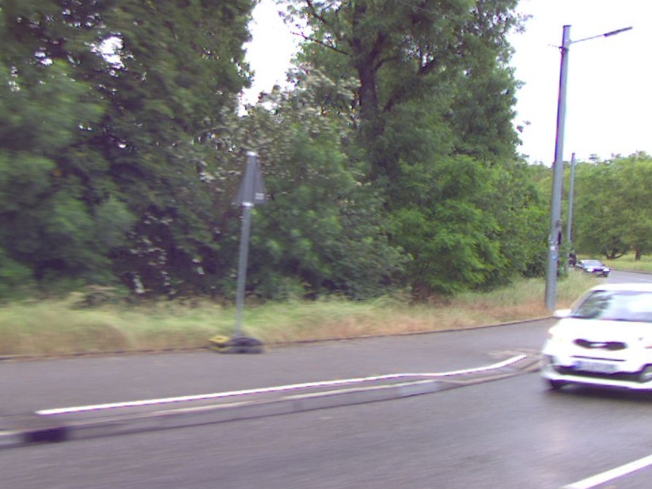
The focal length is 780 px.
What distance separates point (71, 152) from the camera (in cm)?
1432

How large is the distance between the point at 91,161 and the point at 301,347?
230 inches

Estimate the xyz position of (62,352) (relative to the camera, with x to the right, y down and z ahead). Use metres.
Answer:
(-3.40, 1.35, 9.64)

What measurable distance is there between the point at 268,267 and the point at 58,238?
5661mm

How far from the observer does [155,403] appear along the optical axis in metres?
7.52

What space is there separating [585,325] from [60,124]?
8825 millimetres

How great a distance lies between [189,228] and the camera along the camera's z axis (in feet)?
57.6

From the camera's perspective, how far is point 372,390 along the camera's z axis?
10054 millimetres

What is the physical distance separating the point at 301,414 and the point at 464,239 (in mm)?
19074

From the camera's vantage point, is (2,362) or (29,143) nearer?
(2,362)

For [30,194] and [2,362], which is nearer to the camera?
[2,362]

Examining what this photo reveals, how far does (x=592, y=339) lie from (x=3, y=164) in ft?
31.3

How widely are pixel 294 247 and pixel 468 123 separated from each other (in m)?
31.5

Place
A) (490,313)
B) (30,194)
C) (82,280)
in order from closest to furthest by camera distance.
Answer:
(30,194) < (82,280) < (490,313)

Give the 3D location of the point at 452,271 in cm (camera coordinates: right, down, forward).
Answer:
(398, 87, 2708)

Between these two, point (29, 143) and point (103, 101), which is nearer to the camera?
point (29, 143)

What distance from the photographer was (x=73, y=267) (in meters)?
14.6

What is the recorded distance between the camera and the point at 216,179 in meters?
18.6

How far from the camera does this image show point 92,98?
15.0 m

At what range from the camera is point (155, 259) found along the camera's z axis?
18.0m

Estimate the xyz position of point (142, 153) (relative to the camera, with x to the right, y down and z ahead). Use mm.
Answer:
(-3791, -1802, 15728)

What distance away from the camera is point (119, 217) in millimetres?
14292

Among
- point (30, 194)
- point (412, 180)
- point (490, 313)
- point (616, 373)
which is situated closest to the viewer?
point (616, 373)
